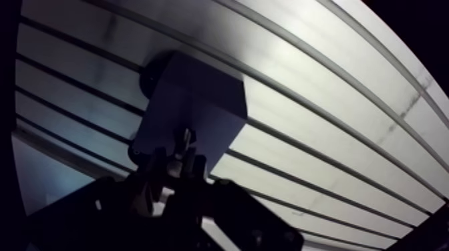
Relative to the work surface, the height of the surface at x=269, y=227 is 17.8 cm.
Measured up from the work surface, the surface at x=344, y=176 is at 0.0 cm.
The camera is 23.5 cm above the work surface.
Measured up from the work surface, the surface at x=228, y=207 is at 16.0 cm.
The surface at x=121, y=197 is 16.7 cm above the work surface.
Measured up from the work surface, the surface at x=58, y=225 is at 18.7 cm.
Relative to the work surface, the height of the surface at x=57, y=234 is 19.1 cm.
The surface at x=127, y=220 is 18.2 cm above the work surface.
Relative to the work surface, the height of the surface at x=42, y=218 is 18.7 cm.
